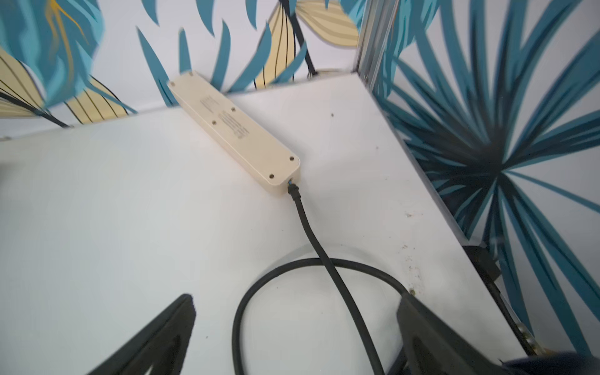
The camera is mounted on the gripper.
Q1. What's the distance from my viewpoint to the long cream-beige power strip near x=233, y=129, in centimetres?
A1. 27.7

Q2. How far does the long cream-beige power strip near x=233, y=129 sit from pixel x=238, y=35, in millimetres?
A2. 149

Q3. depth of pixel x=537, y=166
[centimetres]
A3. 18.7

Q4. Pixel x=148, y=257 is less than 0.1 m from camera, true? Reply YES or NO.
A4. NO

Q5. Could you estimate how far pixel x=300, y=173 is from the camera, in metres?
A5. 0.259

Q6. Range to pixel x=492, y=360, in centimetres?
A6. 18.0

